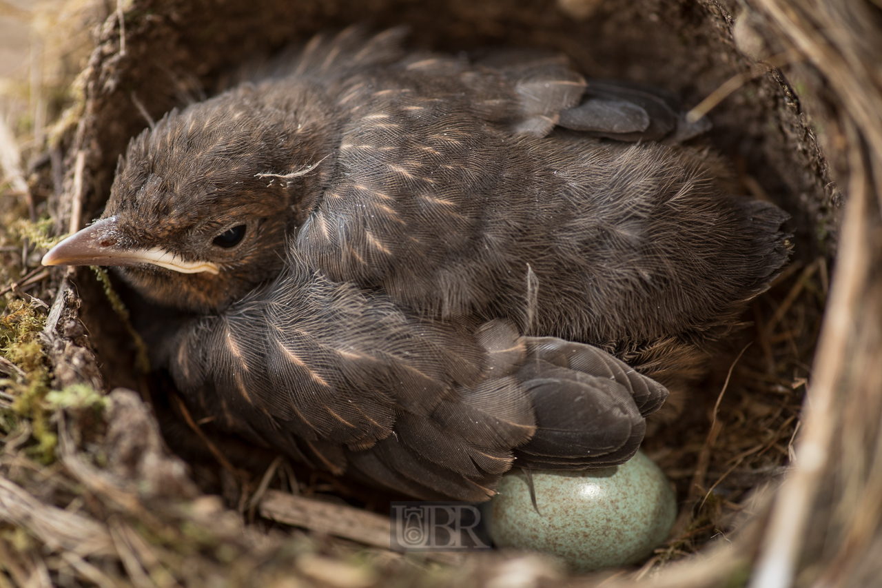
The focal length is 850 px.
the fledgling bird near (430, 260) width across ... 6 cm
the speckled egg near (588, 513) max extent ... 3 cm
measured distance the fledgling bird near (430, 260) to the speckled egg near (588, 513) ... 4 cm
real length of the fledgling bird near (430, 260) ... 11 cm
